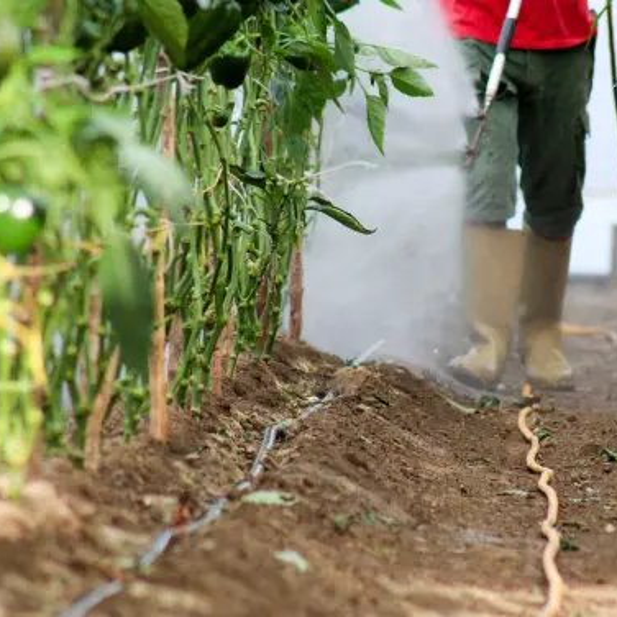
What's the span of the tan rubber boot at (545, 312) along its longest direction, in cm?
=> 36.2cm
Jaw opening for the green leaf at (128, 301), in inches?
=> 2.4in
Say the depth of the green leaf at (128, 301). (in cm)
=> 219.4cm
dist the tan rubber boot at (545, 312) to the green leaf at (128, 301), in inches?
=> 92.1in
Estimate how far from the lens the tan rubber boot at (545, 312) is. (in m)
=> 4.453m
